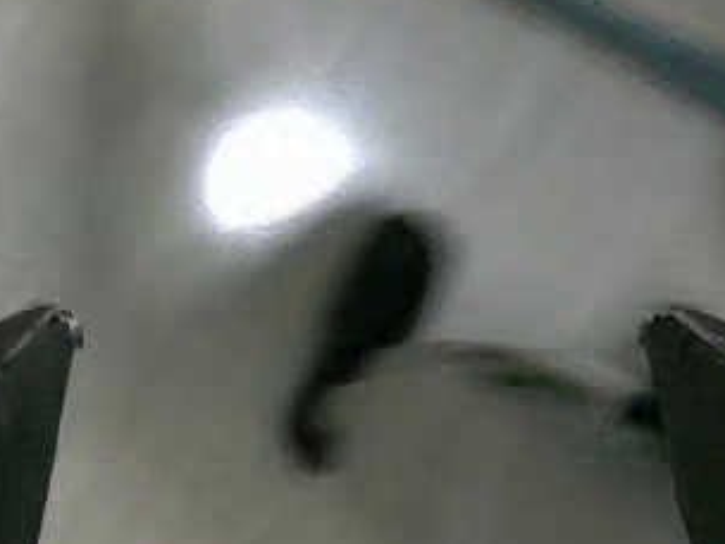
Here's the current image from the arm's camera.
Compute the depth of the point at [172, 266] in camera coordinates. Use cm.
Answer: 60.3
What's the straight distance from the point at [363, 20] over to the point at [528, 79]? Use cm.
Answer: 11.3
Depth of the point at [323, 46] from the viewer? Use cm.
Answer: 60.4
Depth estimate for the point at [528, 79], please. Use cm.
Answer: 62.4
